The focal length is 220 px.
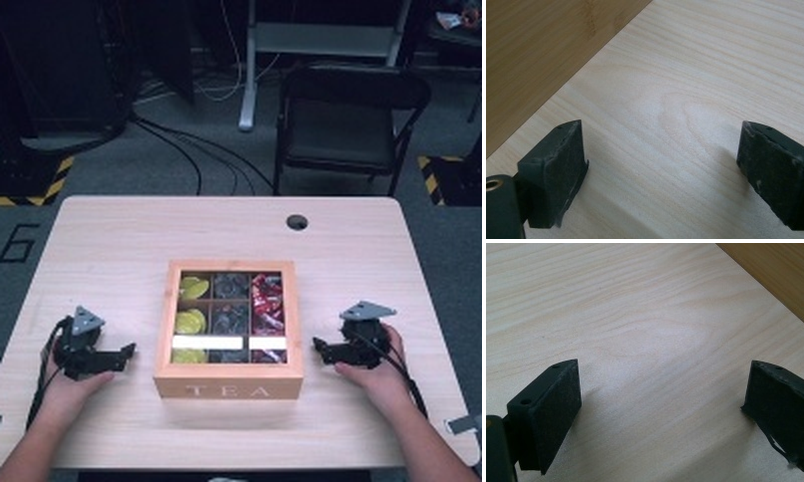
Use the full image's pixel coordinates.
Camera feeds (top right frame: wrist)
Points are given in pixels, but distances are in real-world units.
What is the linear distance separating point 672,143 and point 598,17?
84mm

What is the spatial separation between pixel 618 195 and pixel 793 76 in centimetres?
12.4

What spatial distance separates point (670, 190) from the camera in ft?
0.321

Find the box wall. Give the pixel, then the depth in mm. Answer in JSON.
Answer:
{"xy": [506, 64], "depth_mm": 90}

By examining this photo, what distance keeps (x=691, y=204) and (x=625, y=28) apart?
4.79 inches

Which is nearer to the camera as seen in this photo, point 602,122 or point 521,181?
point 521,181

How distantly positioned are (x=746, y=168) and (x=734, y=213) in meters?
0.020

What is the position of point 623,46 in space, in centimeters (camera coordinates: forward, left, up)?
(14.3, 1.4, 4.9)

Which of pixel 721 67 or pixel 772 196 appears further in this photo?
pixel 721 67

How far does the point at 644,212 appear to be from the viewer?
0.306ft

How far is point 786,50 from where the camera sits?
0.142 m

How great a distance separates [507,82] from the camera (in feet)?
0.309

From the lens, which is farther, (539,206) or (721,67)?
(721,67)

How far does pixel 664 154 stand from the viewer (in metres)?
0.106

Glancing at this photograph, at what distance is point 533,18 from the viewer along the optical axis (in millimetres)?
90

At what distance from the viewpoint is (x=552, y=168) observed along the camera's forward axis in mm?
63

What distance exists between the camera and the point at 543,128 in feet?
0.370

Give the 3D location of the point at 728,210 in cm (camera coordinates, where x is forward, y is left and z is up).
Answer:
(9.3, -3.6, -3.9)
